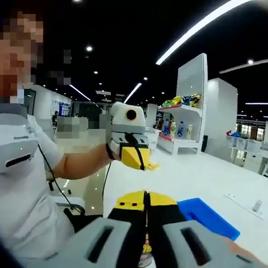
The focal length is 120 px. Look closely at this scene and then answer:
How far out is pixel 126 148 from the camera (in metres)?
0.189

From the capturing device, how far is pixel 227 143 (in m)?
2.098

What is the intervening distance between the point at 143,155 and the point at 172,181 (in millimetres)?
527

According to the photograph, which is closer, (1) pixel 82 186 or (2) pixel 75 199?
(2) pixel 75 199

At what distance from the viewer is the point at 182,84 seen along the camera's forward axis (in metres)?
1.573

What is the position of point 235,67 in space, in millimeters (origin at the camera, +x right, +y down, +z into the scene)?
(2350, -1621, 1653)

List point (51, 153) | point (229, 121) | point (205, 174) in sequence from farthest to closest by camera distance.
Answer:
1. point (229, 121)
2. point (205, 174)
3. point (51, 153)

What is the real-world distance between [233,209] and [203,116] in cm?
108.7

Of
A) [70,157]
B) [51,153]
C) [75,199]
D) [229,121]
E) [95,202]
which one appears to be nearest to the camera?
[51,153]

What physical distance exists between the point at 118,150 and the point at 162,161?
820 mm

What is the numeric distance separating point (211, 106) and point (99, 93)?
196.04 inches

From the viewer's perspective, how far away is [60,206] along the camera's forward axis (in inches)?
15.69

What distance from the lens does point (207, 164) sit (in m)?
0.877

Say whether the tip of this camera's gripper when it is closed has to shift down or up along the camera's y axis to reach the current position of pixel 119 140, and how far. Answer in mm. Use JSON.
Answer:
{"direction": "up", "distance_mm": 44}

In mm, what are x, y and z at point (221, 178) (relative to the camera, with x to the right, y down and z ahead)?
(583, 306, 588)

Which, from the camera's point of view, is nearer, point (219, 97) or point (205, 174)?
point (205, 174)

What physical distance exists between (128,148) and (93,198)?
1.668 m

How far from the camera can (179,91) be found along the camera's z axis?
1672 millimetres

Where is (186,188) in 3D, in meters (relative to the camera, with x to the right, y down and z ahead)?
(0.267, 0.287, 0.521)

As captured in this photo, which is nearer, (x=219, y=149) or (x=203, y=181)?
(x=203, y=181)

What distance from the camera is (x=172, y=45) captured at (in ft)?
5.281

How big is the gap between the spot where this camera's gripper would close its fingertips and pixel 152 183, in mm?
512

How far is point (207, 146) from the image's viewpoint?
8.216 ft

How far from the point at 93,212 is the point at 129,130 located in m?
1.442

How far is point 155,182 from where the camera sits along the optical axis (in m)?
0.592

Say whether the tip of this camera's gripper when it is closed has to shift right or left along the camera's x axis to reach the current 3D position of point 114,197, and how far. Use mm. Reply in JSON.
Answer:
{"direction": "left", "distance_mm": 117}

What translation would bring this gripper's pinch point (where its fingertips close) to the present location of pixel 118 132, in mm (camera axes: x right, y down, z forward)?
(-63, -60, 142)
